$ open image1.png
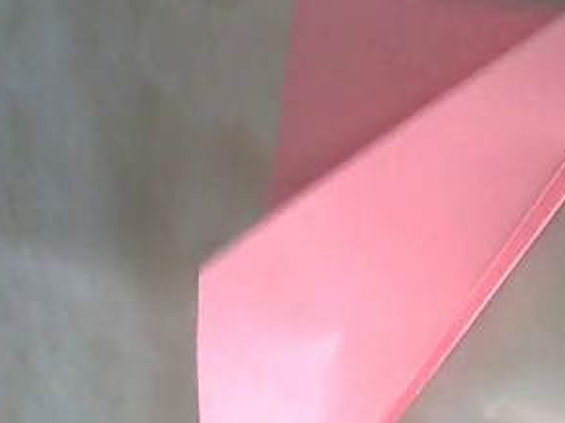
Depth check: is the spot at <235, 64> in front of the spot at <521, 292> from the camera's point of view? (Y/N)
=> N.
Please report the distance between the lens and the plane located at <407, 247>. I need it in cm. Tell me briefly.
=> Maybe 15.2 centimeters.
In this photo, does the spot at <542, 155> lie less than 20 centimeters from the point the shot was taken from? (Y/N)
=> Y.
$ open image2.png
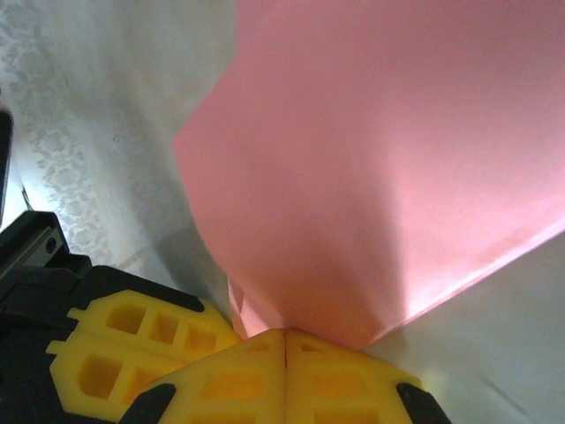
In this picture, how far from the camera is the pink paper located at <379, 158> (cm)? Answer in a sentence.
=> The pink paper located at <379, 158> sits about 5.7 centimeters away.
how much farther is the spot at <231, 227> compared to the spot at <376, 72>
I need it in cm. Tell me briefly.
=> 4.6 centimeters more distance.
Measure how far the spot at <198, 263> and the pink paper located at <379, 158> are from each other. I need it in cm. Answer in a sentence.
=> It comes to 8.7 centimeters.
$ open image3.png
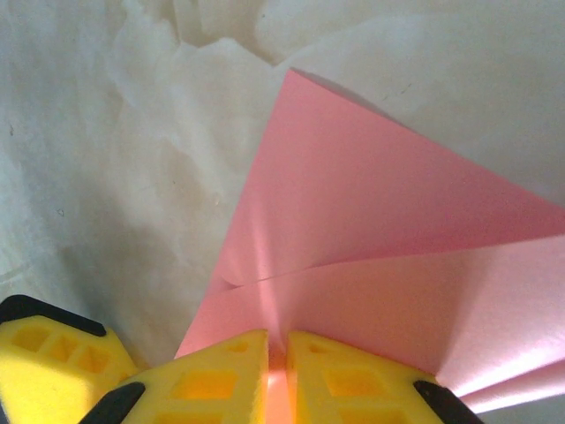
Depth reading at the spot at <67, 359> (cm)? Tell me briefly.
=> Roughly 12.8 centimeters.
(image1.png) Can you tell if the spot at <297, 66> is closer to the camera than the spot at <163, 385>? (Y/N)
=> Y.
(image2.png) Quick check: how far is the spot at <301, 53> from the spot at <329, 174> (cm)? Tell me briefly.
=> roughly 2.2 centimeters
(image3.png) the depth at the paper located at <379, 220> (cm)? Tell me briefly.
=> About 7.2 centimeters from the camera.
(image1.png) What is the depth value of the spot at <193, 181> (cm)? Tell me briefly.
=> Maybe 21.3 centimeters.
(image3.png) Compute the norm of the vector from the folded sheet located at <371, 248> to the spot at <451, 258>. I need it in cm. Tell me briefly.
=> roughly 1.6 centimeters
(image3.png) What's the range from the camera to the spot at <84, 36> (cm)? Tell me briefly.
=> 12.4 centimeters, roughly.
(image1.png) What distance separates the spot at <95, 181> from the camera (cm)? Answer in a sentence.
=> I'd say 25.1 centimeters.
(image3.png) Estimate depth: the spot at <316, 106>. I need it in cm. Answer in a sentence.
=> It's 7.6 centimeters away.
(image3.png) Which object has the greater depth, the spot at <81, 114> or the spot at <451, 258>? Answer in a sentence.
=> The spot at <81, 114> is the more distant one.
